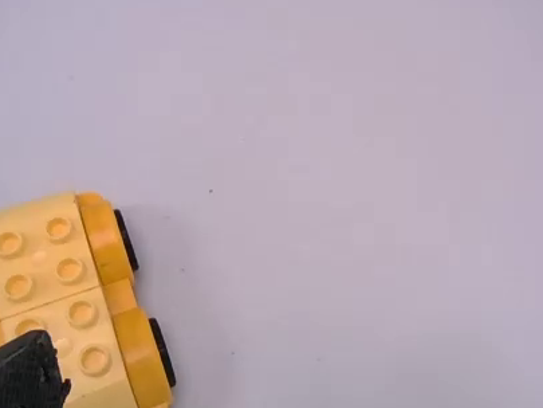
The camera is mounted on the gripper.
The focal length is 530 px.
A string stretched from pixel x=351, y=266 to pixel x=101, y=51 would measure 17.2 centimetres.
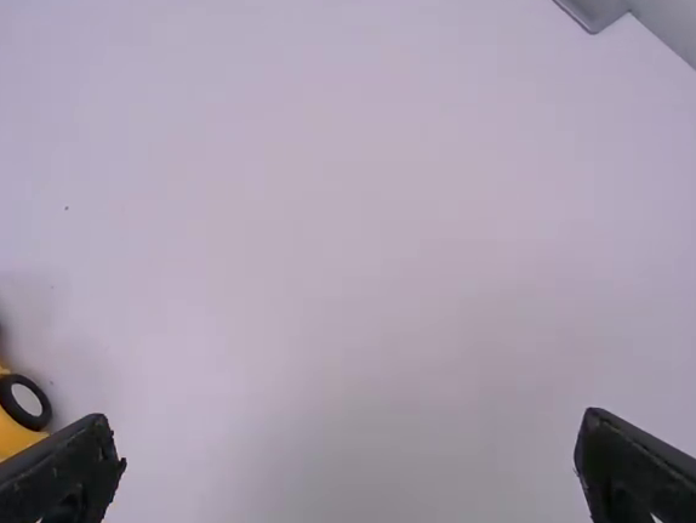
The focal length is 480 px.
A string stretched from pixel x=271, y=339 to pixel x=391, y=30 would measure 18.6 centimetres.
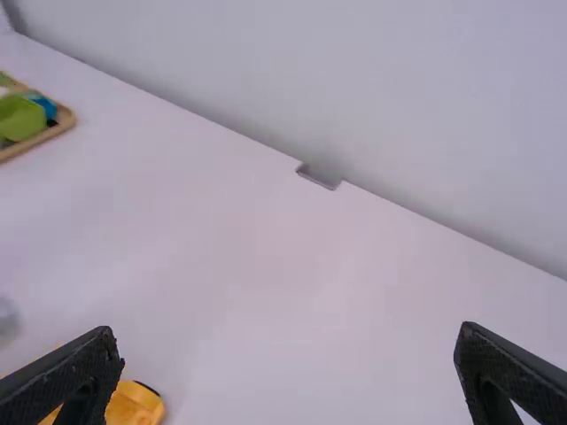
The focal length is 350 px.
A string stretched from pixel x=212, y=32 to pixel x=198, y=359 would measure 44.3 centimetres.
